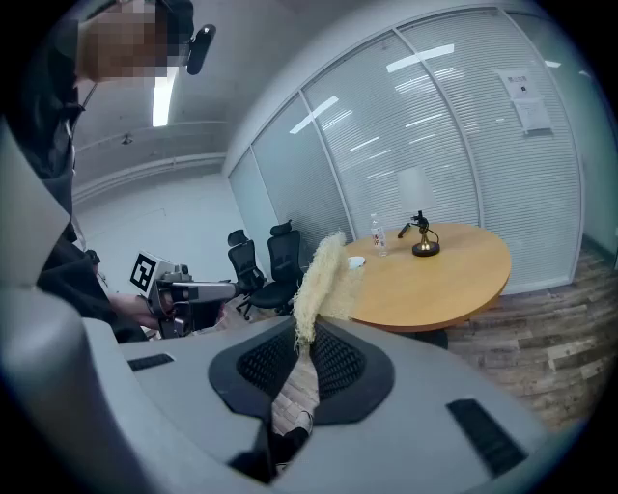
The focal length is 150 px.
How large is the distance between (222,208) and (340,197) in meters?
2.445

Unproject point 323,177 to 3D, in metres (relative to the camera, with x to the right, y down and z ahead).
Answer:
(0.159, -0.701, 1.420)

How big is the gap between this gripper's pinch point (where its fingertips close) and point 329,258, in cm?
5.1

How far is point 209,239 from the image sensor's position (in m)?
2.478

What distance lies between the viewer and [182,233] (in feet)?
7.153

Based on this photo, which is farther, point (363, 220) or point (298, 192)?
point (298, 192)

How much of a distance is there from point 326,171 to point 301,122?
64.4 centimetres

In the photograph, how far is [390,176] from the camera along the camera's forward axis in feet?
3.350

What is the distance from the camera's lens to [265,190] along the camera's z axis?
207.0 cm

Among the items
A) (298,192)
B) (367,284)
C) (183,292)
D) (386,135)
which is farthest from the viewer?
(298,192)

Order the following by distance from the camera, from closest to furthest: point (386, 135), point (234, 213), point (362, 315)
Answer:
1. point (362, 315)
2. point (386, 135)
3. point (234, 213)

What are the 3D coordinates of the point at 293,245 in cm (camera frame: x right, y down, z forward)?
(-17.8, 0.8, 167.1)

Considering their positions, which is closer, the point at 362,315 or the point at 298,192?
the point at 362,315

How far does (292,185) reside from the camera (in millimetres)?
1725

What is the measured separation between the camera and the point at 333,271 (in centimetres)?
11.9

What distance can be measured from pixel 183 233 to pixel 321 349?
3122mm

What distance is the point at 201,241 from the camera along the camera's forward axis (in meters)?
2.383

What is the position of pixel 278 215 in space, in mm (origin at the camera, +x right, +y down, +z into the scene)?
(-437, -429, 2087)

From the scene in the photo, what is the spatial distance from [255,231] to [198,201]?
1309mm

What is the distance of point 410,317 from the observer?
0.316 metres

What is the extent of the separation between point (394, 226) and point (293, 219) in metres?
1.246

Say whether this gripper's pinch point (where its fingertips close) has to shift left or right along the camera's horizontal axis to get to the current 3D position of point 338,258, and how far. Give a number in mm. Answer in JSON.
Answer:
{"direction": "right", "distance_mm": 33}

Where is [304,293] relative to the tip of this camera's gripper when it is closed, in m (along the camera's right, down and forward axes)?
(0.004, -0.014, 0.005)

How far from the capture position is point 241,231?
6.678 ft

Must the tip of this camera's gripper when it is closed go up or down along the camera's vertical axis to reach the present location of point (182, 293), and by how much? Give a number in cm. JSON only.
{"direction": "down", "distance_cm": 2.7}

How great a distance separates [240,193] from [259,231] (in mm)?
830
